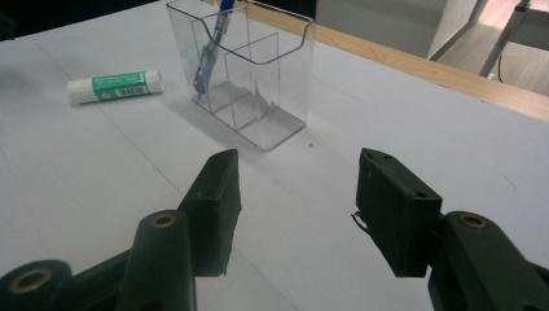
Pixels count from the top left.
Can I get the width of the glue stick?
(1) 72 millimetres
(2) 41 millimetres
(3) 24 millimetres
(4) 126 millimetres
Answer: 3
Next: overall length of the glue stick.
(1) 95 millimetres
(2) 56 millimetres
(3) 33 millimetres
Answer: 1
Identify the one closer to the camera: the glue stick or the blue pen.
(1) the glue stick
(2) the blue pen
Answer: 2
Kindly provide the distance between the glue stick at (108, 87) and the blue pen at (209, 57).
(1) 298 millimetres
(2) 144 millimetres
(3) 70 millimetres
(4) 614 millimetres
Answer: 2
